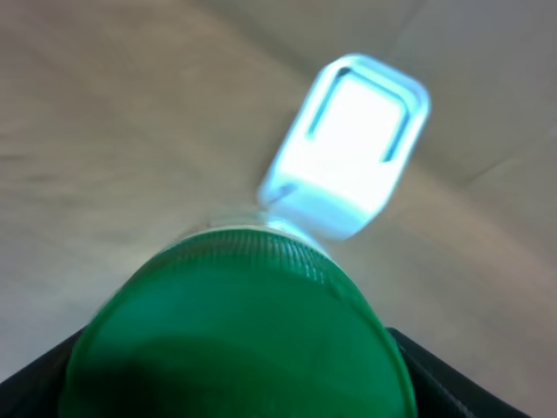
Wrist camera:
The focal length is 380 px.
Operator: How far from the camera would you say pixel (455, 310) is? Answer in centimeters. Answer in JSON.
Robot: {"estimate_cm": 34.4}
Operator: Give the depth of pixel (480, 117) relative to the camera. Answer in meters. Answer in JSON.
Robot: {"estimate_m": 0.346}
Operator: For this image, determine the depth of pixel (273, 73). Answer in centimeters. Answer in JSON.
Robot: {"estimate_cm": 39.5}
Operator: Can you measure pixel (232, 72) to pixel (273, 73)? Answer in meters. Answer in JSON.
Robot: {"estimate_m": 0.043}
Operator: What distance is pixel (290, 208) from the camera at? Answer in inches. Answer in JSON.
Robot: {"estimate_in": 13.3}
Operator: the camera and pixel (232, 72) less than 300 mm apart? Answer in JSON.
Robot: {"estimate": false}
